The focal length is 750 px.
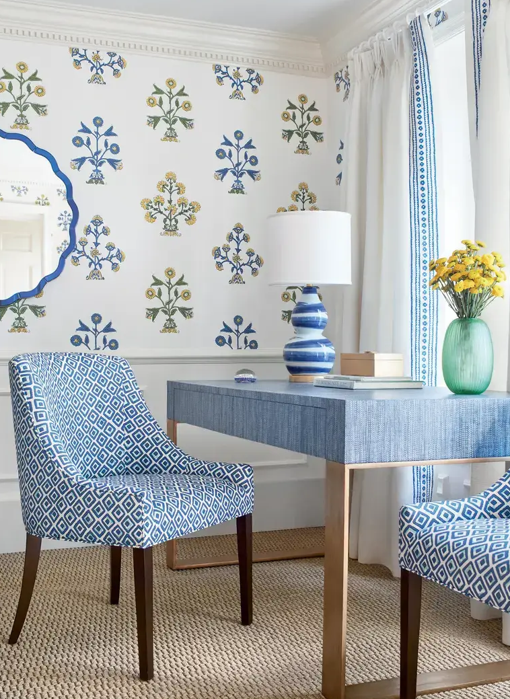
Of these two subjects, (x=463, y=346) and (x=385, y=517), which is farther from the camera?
(x=385, y=517)

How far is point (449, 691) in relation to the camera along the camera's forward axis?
1803 millimetres

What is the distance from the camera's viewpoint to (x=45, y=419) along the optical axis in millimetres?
2012

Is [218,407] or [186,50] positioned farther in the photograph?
[186,50]

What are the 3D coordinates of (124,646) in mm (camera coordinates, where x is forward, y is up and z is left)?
(2048, -813, 356)

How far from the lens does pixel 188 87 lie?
338 centimetres

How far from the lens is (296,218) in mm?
2643

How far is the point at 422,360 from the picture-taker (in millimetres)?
2722

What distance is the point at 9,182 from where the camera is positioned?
3099mm

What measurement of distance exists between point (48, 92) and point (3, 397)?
130 centimetres

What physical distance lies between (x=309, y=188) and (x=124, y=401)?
1.67 meters

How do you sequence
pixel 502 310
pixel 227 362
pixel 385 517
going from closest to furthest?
pixel 502 310
pixel 385 517
pixel 227 362

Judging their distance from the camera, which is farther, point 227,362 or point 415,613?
point 227,362

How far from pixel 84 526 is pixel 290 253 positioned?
1228 mm

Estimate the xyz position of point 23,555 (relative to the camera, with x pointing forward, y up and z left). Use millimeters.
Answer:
(3043, -836, 941)

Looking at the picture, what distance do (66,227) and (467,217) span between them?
1645 millimetres

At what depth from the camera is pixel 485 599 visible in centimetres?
139

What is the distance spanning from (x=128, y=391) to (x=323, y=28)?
2.00m

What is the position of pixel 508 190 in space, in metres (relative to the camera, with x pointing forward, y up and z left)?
(2.31, 0.49, -0.78)

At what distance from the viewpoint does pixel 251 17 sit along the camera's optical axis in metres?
3.28

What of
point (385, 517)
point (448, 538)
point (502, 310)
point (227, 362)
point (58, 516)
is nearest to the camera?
point (448, 538)

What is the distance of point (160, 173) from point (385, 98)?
3.37ft

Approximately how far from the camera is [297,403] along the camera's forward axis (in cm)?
185
